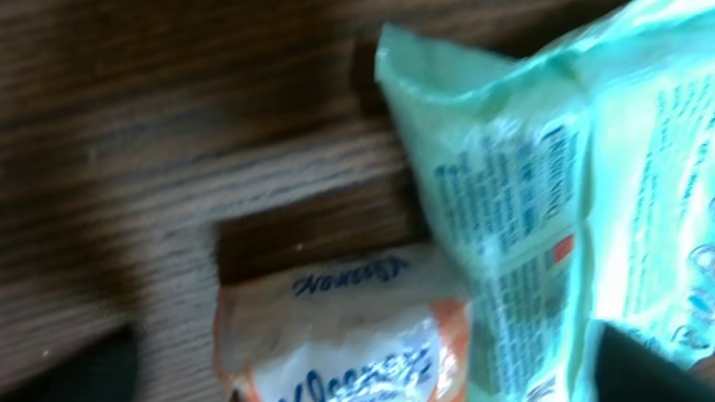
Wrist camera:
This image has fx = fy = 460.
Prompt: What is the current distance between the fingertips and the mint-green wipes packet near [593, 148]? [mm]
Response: 59 mm

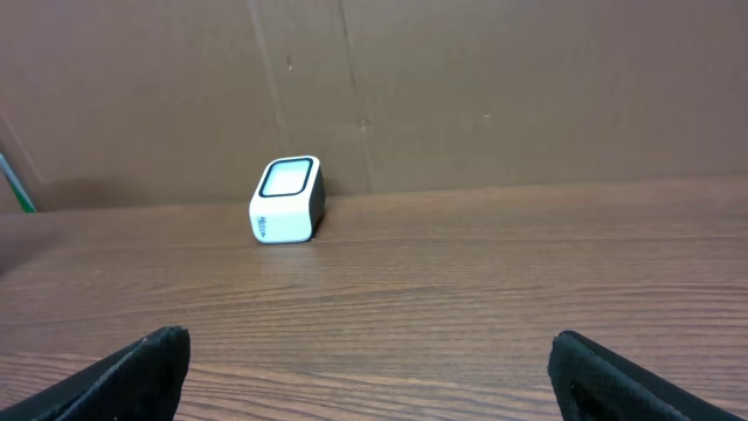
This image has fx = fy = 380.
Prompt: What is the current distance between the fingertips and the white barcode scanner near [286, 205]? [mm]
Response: 437 mm

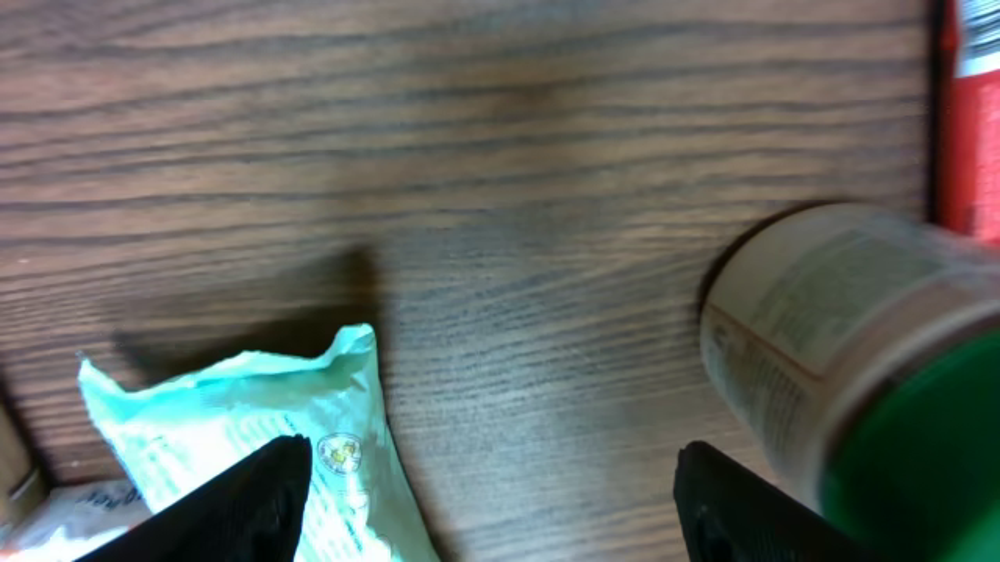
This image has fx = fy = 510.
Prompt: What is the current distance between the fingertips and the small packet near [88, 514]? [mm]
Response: 140 mm

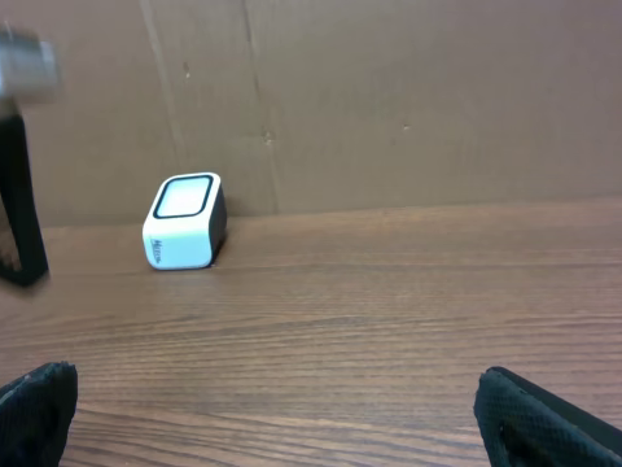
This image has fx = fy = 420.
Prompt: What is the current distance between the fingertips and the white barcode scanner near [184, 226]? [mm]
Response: 437 mm

